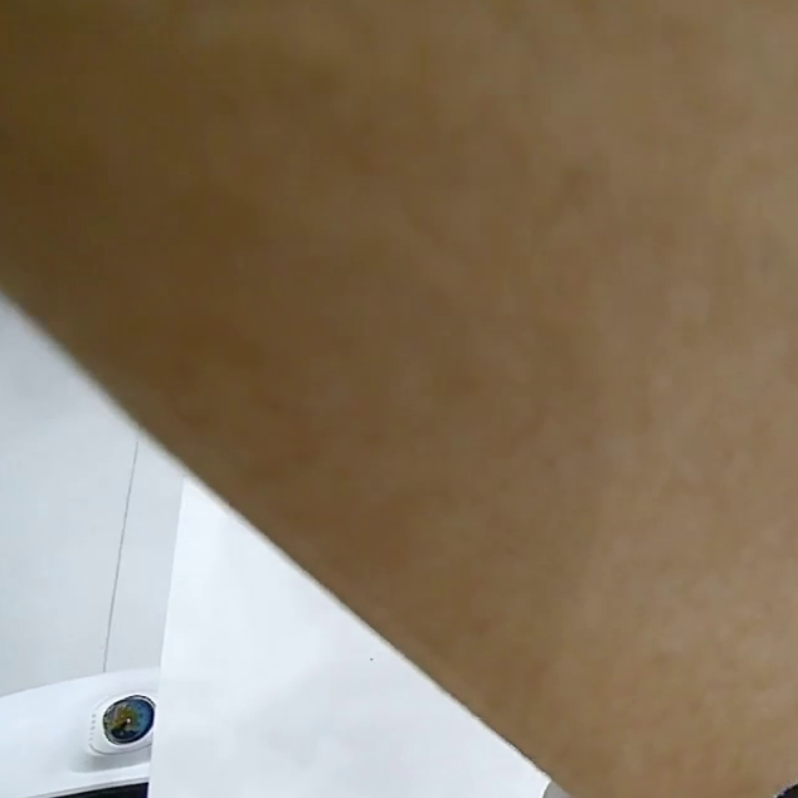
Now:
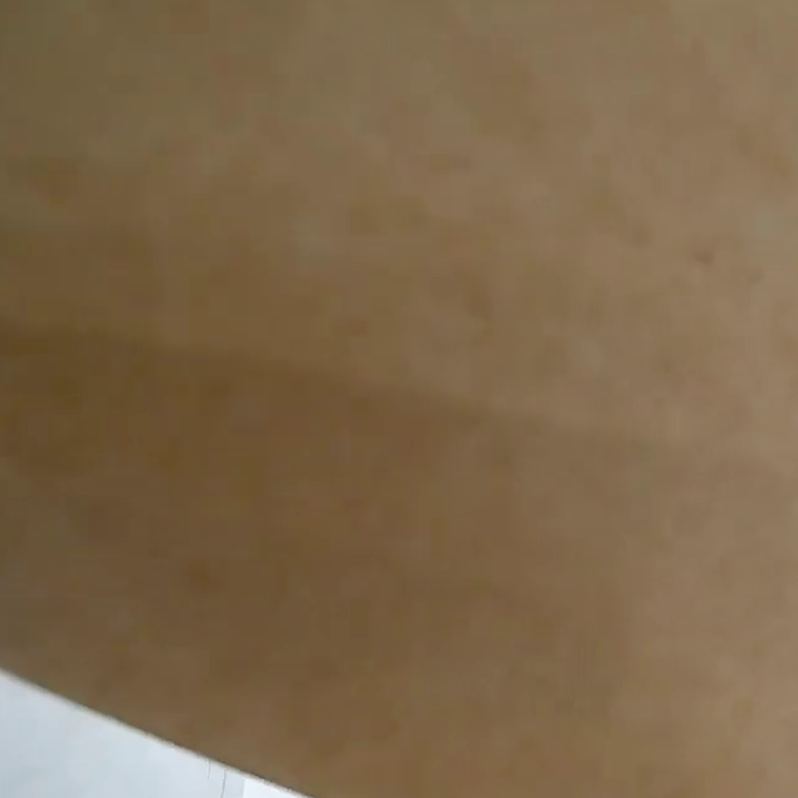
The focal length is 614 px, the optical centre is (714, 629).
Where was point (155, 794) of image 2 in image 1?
[32, 657]
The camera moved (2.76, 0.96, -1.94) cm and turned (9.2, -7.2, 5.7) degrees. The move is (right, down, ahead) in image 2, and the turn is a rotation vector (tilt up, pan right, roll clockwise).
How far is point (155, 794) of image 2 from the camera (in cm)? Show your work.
Match in image 1: (32, 657)
Lens distortion: too large to triangulate
Estimated depth: about 103.5 cm
